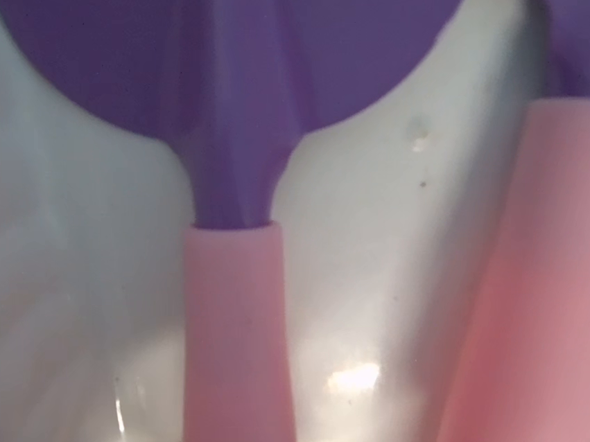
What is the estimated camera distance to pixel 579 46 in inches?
3.14

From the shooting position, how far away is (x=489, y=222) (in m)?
0.092

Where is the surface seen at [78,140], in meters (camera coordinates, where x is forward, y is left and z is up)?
(0.078, 0.038, 0.013)

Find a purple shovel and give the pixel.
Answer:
(228, 1)

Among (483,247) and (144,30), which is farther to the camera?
(483,247)

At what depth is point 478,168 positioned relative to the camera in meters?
0.087

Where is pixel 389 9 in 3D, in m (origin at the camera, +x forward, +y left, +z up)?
(0.077, -0.014, 0.032)

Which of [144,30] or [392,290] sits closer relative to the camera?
[144,30]

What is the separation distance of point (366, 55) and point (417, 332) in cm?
5.2

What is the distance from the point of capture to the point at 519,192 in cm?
8.5

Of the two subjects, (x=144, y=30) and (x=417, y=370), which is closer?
(x=144, y=30)

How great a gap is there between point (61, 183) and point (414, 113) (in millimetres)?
63

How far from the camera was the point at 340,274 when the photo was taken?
0.092m

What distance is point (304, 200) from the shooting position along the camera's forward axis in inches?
3.38

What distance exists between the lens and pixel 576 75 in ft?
0.265

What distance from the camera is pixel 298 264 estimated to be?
9.0 cm

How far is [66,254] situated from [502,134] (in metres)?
0.082
